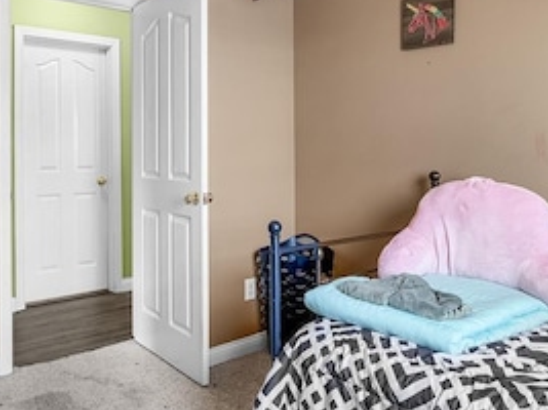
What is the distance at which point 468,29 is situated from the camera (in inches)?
94.8

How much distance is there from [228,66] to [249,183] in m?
0.67

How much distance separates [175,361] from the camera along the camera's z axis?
111 inches

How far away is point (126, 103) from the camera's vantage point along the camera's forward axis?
14.0 feet

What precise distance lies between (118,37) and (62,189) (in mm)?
1337

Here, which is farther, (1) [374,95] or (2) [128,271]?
(2) [128,271]

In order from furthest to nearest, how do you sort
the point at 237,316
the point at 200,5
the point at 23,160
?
the point at 23,160
the point at 237,316
the point at 200,5

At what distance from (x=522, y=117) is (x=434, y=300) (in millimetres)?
1013

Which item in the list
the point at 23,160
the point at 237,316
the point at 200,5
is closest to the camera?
the point at 200,5

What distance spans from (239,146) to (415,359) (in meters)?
1.70

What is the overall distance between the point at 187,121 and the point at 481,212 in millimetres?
1400

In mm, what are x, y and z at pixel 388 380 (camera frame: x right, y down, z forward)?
(305, 484, 1532)

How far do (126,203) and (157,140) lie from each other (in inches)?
66.4

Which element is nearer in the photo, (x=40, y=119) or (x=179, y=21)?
(x=179, y=21)

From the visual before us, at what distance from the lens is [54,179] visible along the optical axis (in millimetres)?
3985

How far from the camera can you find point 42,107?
3.85 m

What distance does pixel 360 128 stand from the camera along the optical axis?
9.38 feet

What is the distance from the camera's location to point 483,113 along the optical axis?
2399 mm

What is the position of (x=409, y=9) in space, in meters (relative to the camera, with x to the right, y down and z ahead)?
(0.64, -0.96, 2.59)

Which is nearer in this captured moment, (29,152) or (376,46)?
(376,46)

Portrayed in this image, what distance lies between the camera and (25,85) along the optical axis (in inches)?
147

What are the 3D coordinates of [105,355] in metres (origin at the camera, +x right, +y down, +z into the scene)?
(-0.99, 0.86, 2.95)

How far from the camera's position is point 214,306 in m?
2.90
